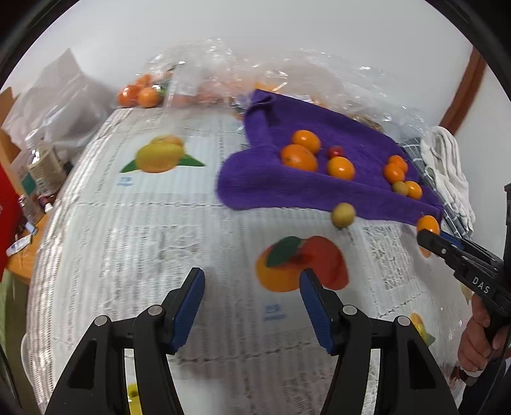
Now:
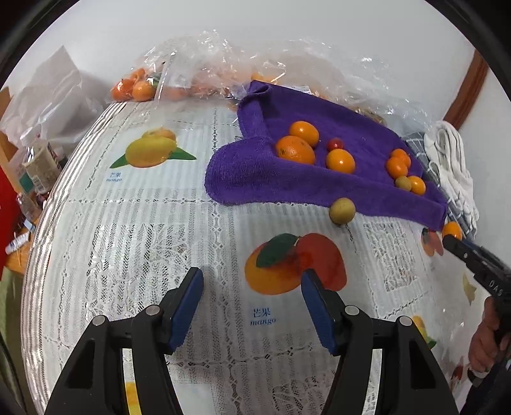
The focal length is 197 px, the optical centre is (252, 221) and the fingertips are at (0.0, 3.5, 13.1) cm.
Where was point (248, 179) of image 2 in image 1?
[256, 185]
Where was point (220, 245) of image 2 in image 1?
[231, 246]
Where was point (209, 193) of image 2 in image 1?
[219, 198]
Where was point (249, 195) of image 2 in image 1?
[257, 201]
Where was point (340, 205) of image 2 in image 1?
[341, 210]
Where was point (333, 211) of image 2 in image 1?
[334, 215]
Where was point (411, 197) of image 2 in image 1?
[407, 201]
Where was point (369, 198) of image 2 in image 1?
[367, 202]
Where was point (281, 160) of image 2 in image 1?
[286, 167]
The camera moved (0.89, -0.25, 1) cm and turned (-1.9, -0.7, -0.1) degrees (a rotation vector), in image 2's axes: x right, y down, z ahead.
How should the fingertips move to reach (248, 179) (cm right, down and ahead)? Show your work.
In image 1: (256, 185)
Lens distortion: small
Without the rotation = (256, 185) rotated by (1.9, 0.7, 0.1) degrees = (259, 178)
Parallax in x = 259 - 248 = 11 px
Pixels from centre = 259 - 252 = 7 px
Depth = (focal length * move right - pixels from centre * move ahead) / parallax = (197 * 0.89 - 7 * 1) / 11 = (175.33 - 7) / 11 = 168.33 / 11 = 15.3 cm
Right of the camera = (x - centre x) * depth / focal length = (248 - 252) * 15.3 / 197 = -0.3 cm
Down from the camera = (y - centre y) * depth / focal length = (179 - 221) * 15.3 / 197 = -3.3 cm
From the fingertips = (right, down, depth) - fingertips = (-0.3, -3.3, 15.3) - (0.0, 3.5, 13.1) = (-0.3, -6.8, 2.2) cm
If I closed now, would that point be between the fingertips? no
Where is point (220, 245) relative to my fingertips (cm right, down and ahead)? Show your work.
In image 1: (231, 246)
Lens distortion: too large to triangulate
Depth by eye: about 13.6 cm
Right of the camera = (x - centre x) * depth / focal length = (220 - 252) * 13.6 / 197 = -2.2 cm
Down from the camera = (y - centre y) * depth / focal length = (245 - 221) * 13.6 / 197 = 1.7 cm
From the fingertips = (right, down, depth) - fingertips = (-2.2, 1.7, 13.6) - (0.0, 3.5, 13.1) = (-2.2, -1.8, 0.5) cm
If I closed now, would that point be between the fingertips? maybe
